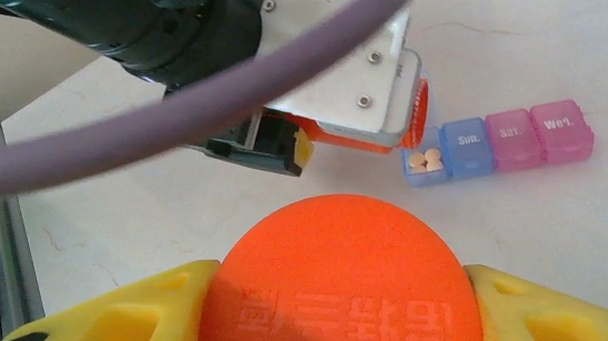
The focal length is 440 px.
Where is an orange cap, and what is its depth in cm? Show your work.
Position in the image: (342, 299)
Edge pixels: (207, 297), (475, 297)
Apparent size = 475 − 207 = 268 px
Physical size ≈ 4.8 cm
Depth = focal length × physical size ÷ apparent size = 440 × 4.8 ÷ 268 = 7.9 cm
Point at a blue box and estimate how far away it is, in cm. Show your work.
Position in the image: (466, 148)
Edge pixels: (443, 153), (489, 144)
Apparent size = √((489 − 443)² + (153 − 144)²) = 47 px
Physical size ≈ 2.9 cm
Depth = focal length × physical size ÷ apparent size = 440 × 2.9 ÷ 47 = 27.1 cm
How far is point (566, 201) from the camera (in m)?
0.256
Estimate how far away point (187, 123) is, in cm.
6.4
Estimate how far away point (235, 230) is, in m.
0.321
